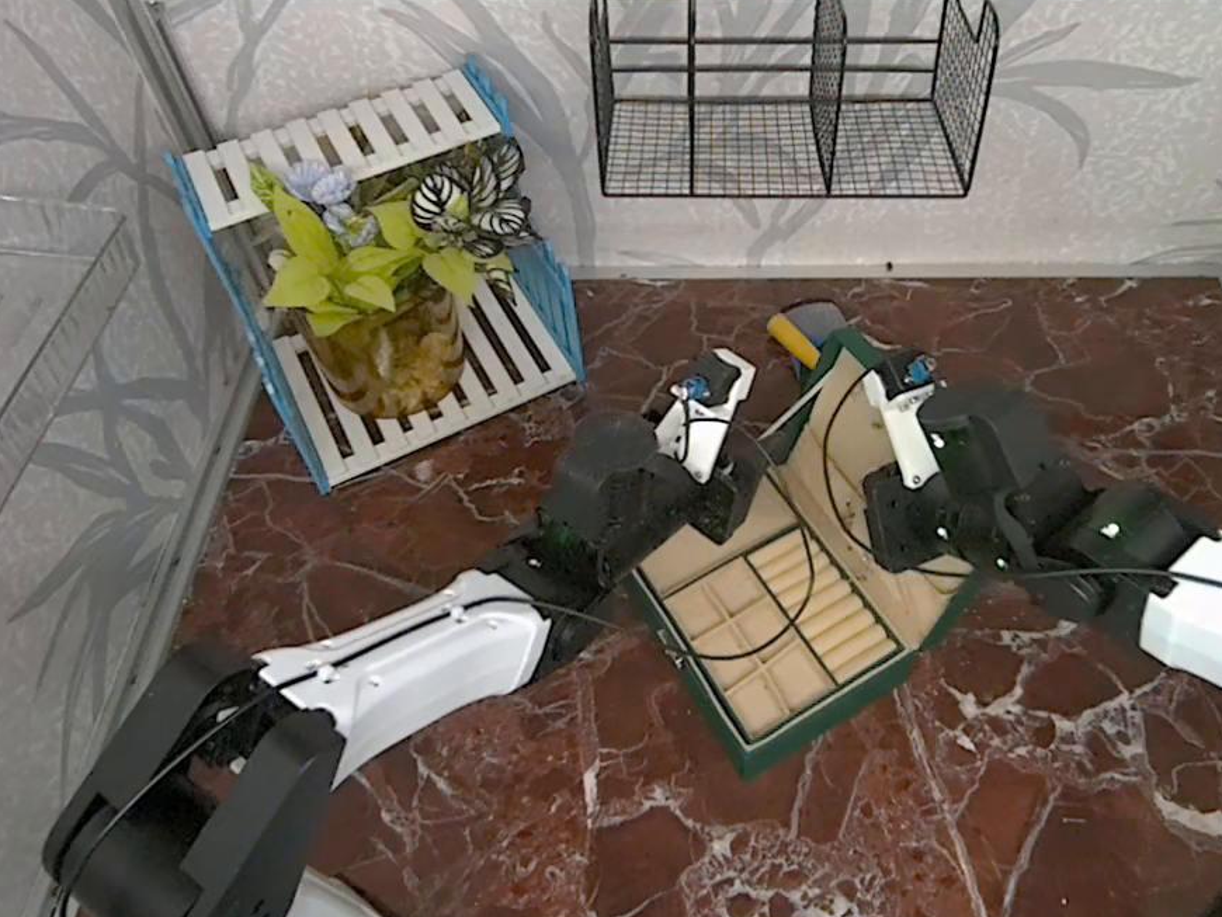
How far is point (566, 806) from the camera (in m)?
0.845
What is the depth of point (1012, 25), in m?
1.039
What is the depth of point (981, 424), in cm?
58.9
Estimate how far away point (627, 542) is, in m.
0.702
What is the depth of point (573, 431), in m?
0.664
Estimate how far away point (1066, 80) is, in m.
1.082
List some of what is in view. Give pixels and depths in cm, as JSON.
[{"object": "potted plant glass vase", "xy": [379, 277], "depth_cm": 88.1}, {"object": "white blue slatted crate", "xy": [521, 341], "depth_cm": 114.2}, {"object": "yellow handled brush", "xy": [802, 327], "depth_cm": 115.4}, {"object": "black wire basket", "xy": [712, 76], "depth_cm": 108.1}]
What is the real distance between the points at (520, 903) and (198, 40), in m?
0.855
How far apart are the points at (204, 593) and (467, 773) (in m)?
0.318
